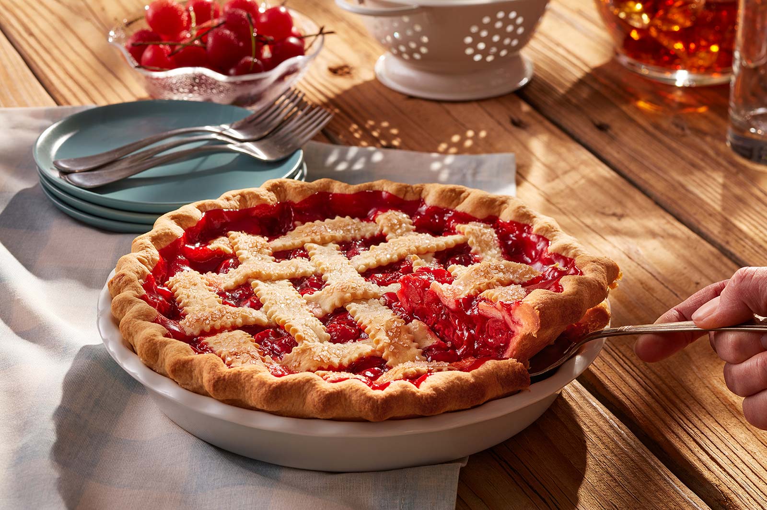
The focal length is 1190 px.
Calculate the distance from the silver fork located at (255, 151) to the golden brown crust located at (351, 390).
approx. 27.4 cm
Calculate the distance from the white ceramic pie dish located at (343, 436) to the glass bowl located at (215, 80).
approx. 36.7 cm
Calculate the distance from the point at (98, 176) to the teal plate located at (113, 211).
approx. 2.8 cm
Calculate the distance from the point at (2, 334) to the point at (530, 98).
approx. 45.7 cm
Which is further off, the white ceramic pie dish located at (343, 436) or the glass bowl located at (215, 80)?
the glass bowl
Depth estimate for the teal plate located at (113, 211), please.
approx. 71.5 cm
